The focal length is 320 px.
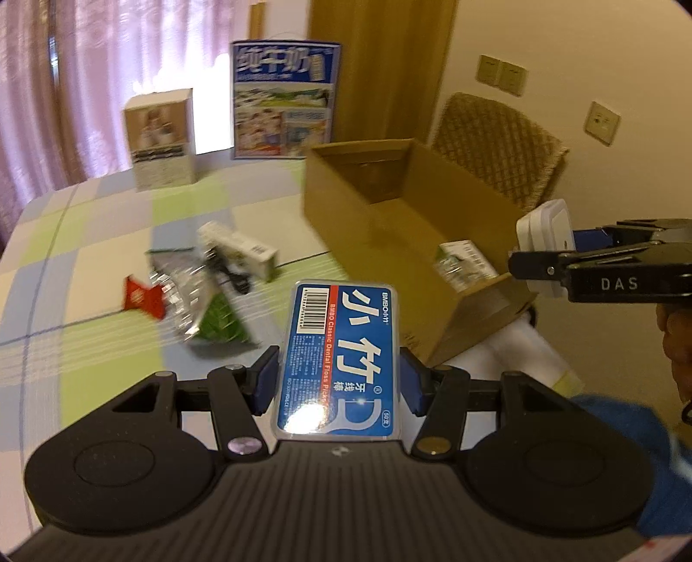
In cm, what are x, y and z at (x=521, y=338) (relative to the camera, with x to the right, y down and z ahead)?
(24.6, 8.4, 38.5)

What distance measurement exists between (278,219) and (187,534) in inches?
19.95

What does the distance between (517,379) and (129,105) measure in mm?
651

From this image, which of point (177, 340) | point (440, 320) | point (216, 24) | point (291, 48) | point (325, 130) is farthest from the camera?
point (216, 24)

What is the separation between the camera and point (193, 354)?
32.2 cm

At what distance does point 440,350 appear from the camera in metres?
0.312

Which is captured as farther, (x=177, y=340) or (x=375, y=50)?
(x=375, y=50)

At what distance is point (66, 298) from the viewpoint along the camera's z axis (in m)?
0.335

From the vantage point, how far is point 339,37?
647 millimetres

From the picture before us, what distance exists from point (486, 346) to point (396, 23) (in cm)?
84.4

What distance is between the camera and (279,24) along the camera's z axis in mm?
709

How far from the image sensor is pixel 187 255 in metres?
0.391

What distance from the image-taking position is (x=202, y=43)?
1.027 m

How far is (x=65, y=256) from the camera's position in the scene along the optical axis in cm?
39.0

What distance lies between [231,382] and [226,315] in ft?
0.845

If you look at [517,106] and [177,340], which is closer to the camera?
[177,340]

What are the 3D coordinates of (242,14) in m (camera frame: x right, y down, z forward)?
(-0.387, -1.027, 0.916)

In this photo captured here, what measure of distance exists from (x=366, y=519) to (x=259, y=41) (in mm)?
688

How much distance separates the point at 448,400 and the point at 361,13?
0.887 m

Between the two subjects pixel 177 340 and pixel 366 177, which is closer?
pixel 177 340

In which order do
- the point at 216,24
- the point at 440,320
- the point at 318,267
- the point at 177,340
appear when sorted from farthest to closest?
the point at 216,24 > the point at 318,267 > the point at 177,340 > the point at 440,320

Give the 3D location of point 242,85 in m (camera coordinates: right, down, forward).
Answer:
(-0.198, -0.385, 0.551)

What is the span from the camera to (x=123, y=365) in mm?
292
